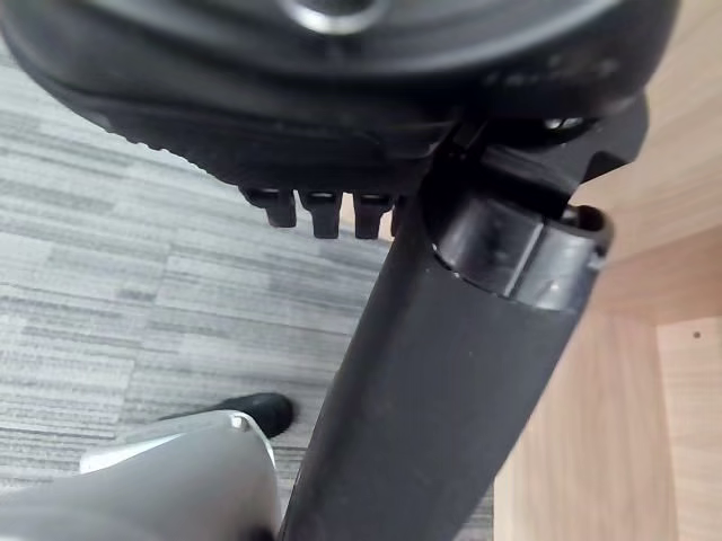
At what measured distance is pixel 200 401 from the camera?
49.6 cm

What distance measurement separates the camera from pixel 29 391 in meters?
0.441

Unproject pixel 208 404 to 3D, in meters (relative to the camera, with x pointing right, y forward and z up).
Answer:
(-0.245, 0.499, -0.173)

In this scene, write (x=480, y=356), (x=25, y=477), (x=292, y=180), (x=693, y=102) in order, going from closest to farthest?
(x=480, y=356)
(x=292, y=180)
(x=693, y=102)
(x=25, y=477)

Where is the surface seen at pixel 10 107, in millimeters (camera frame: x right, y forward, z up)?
(-579, 520, 287)

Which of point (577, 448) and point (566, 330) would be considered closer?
point (566, 330)

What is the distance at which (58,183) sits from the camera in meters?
0.514

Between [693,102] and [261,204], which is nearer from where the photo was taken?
[261,204]

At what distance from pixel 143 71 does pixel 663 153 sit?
0.394 meters

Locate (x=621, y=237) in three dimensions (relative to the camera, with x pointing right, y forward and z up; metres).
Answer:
(0.296, 0.402, 0.060)

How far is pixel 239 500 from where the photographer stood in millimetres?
142

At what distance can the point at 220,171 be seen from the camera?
0.076 metres

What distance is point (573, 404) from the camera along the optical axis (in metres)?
0.604

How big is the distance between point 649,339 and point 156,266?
36.55 inches

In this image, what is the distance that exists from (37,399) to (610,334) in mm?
940

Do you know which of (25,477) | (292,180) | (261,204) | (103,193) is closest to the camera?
(292,180)

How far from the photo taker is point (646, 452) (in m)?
0.622

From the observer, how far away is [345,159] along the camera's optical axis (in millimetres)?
61

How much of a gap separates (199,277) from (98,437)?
0.252 meters

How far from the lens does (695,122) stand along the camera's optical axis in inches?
10.35

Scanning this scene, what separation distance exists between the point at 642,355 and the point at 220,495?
807mm

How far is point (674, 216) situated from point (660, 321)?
16.76 inches

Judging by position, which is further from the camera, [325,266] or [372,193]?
[325,266]
